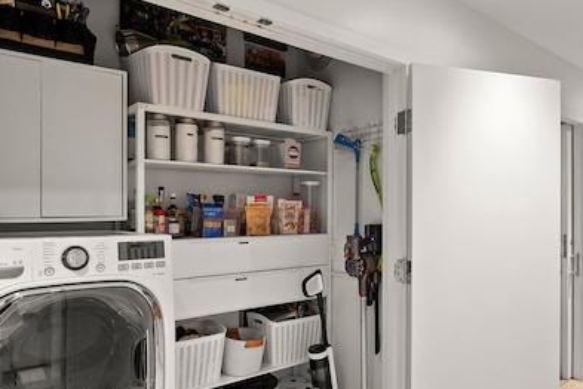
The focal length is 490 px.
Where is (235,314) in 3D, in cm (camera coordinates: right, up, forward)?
(-31, -67, 273)

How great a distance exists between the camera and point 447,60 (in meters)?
2.49

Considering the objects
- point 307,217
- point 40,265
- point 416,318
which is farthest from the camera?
point 307,217

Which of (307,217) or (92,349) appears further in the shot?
(307,217)

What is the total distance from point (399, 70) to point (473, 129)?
1.48 ft

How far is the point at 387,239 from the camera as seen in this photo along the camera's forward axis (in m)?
2.30

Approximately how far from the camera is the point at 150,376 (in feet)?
5.75

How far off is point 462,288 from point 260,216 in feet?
3.57

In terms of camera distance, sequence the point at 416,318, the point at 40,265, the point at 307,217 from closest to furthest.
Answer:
the point at 40,265, the point at 416,318, the point at 307,217

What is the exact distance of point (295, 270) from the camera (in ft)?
8.79

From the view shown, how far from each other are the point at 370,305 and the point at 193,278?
93cm

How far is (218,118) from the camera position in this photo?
236 cm

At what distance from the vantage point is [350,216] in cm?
275

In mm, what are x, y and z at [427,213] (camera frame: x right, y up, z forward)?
(627, -86, 2180)

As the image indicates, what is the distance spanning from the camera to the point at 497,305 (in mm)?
2292

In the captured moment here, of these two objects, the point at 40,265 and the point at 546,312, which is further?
the point at 546,312

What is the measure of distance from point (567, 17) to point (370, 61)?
1413 mm

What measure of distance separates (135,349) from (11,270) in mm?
516

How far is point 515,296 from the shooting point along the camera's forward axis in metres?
2.33

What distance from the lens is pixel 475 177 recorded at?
227 cm

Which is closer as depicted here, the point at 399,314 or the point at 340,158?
the point at 399,314

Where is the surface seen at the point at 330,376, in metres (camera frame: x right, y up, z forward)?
(0.21, -0.96, 2.51)

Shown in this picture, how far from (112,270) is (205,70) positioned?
110 centimetres
